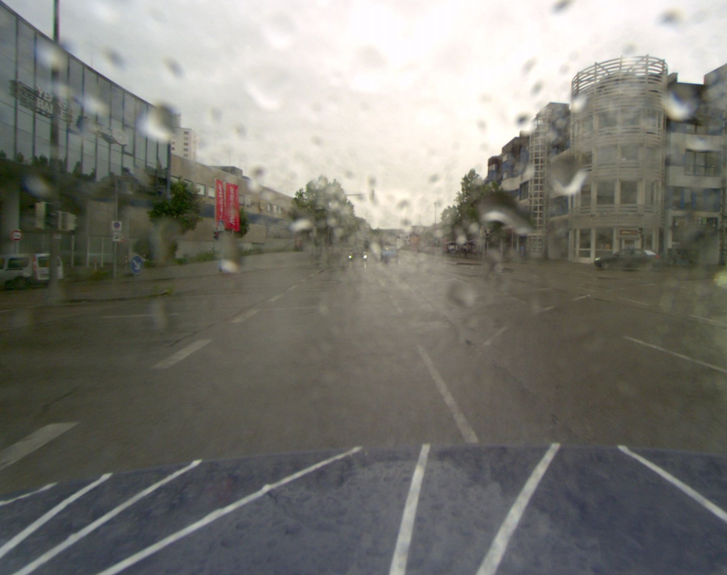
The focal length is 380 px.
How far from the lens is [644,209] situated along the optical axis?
27820 millimetres

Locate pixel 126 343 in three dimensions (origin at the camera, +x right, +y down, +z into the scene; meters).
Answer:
(-4.02, 0.92, 7.60)

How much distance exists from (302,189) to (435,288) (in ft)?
113

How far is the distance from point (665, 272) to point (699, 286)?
345 inches

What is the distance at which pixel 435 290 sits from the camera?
45.4ft

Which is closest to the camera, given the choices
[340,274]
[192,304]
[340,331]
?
[340,331]

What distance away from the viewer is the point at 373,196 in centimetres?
3233

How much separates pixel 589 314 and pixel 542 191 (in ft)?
121

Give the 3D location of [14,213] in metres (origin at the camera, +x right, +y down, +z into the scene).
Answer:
(-19.38, -4.35, 25.04)

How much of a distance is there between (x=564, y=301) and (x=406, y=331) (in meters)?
6.09

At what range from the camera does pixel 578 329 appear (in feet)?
24.0

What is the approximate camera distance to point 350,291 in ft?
47.3

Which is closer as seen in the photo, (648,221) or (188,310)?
(188,310)

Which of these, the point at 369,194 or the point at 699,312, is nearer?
the point at 699,312

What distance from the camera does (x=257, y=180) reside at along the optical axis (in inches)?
2995

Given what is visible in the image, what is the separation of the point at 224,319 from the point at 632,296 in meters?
12.5

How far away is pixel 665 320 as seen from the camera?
26.1ft

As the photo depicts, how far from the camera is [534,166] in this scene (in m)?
42.7

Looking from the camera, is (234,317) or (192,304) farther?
(192,304)

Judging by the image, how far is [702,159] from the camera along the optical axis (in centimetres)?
3037

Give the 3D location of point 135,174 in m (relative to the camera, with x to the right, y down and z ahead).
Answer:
(-16.05, -8.27, 30.10)

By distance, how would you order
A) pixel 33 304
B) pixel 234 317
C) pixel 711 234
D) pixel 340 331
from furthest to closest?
1. pixel 711 234
2. pixel 33 304
3. pixel 234 317
4. pixel 340 331

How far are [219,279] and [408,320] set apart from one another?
15271 millimetres
